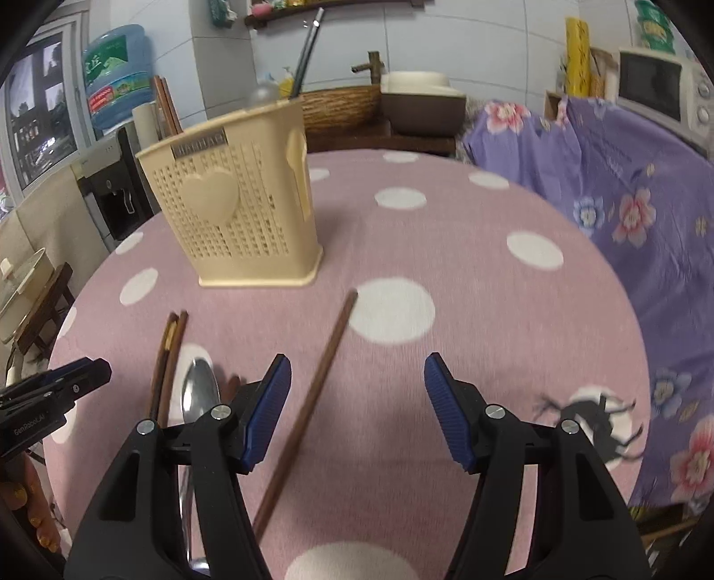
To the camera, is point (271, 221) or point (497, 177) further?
point (497, 177)

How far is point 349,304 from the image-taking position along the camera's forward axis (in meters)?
0.22

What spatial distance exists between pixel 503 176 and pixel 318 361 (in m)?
0.67

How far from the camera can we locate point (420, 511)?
0.11 meters

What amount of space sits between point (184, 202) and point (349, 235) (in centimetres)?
17.7

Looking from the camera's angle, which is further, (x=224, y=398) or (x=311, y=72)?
(x=311, y=72)

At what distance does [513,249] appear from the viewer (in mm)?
262

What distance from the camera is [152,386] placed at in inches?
6.57

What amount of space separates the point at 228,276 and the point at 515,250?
0.979 ft

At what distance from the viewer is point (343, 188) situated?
1.324 feet

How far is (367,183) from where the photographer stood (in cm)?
40.8

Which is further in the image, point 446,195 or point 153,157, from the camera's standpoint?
point 446,195

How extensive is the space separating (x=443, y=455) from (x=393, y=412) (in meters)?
0.04

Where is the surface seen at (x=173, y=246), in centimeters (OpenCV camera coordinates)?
(-27.2, -6.1, 33.7)

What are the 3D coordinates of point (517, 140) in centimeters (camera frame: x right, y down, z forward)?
(41.3, -38.1, 54.8)

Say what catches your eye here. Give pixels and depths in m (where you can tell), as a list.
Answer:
- metal spoon (199, 392): 0.149 m
- cream perforated utensil holder (241, 209): 0.195 m
- purple floral cloth (625, 187)
- single chopstick (315, 383): 0.173 m
- round table (491, 312): 0.204 m
- black-handled utensil (305, 53)

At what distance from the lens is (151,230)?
0.40 metres

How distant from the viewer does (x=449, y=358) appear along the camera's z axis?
17.9cm
